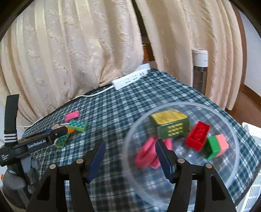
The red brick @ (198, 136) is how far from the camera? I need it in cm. around 14.7cm
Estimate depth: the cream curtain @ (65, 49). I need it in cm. around 34.6cm
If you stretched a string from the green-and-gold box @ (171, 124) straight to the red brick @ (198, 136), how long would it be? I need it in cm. around 5.8cm
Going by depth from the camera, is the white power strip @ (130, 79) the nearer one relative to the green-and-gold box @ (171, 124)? no
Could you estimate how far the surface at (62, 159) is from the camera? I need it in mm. around 221mm
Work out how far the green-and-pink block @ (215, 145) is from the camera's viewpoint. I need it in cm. around 11.8cm
